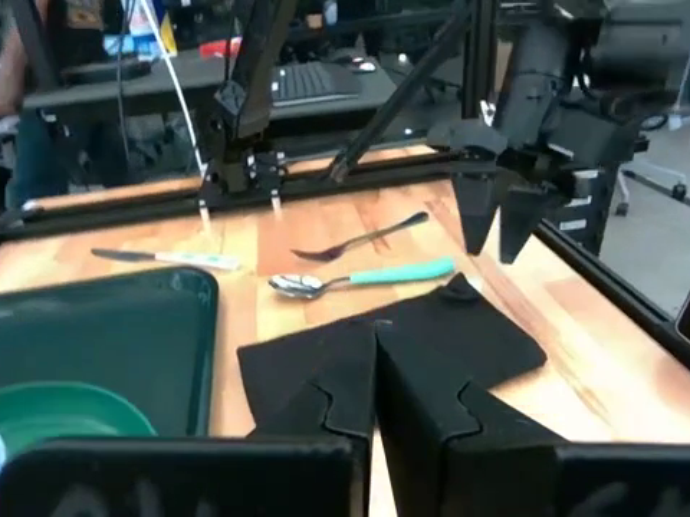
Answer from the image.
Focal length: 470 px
So how far away from us is the spot at [607, 333] in this picture (mm)?
Around 411 millimetres.

I'm trying to figure out if the spot at [306, 98] or the spot at [666, 237] is closer to the camera. Which?
The spot at [306, 98].

What depth does the camera see the spot at [646, 424] at (mm)?
Around 325 millimetres.

